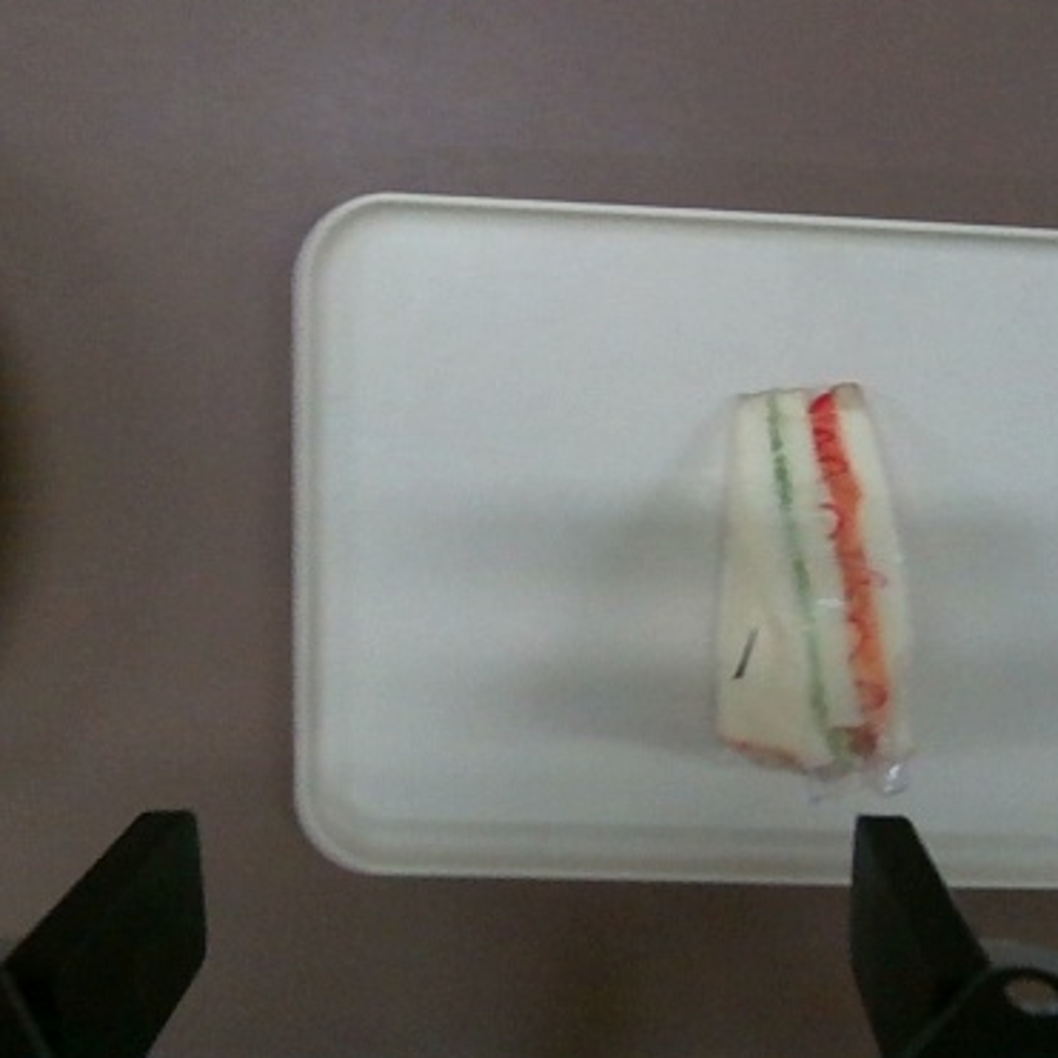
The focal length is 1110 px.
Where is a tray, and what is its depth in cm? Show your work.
Position in the image: (494, 489)
Edge pixels: (784, 881), (798, 217)
Size in the image = sqrt((798 - 784)**2 + (881 - 217)**2) = 664 px
True size ~ 26.9 cm
Distance from the camera = focal length * true size / size in the image = 1110 * 26.9 / 664 = 45.0 cm
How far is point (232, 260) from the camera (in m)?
0.411
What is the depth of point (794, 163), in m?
0.413
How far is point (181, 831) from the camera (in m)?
0.140
